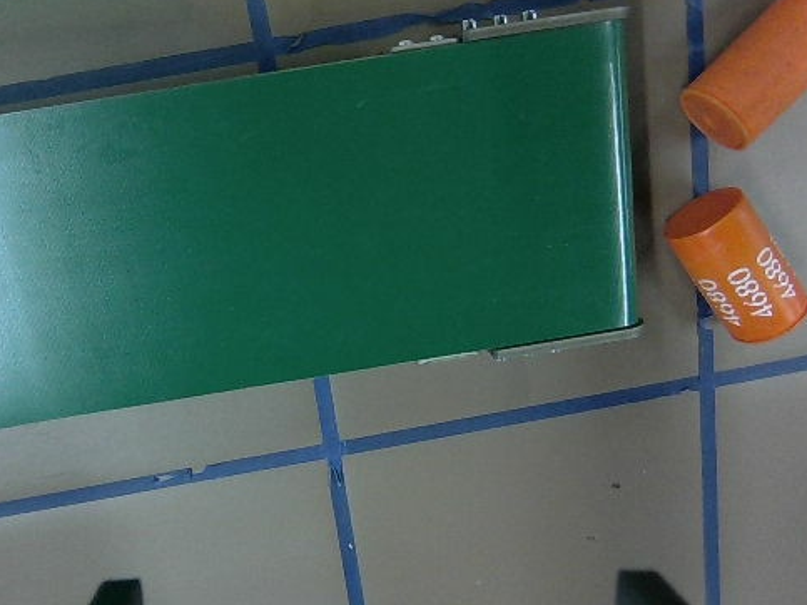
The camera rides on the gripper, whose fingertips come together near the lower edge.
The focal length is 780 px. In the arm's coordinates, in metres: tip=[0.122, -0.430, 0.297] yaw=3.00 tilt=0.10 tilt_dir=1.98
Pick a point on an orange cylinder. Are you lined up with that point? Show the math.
Orange cylinder: pixel (799, 37)
Spot straight below the gripper: (317, 338)
Error right in the picture ≈ 0.250 m
Error up in the picture ≈ 0.144 m
Picture right, in the arm's axes = (cos(yaw), sin(yaw)) = (cos(3.00), sin(3.00)) = (-0.990, 0.141)
Picture up, in the arm's axes = (-sin(yaw), cos(yaw)) = (-0.141, -0.990)
Move = error right × picture right + error up × picture up = 0.250 × (-0.990, 0.141) + 0.144 × (-0.141, -0.990) = (-0.268, -0.107) m
New position = tip + move = (0.122, -0.430) + (-0.268, -0.107) = (-0.146, -0.537) m
Length of the move = √((-0.268)² + (-0.107)²) = 0.289 m
Lined up (within 0.02 m)? 0.289 ≥ 0.02, so no
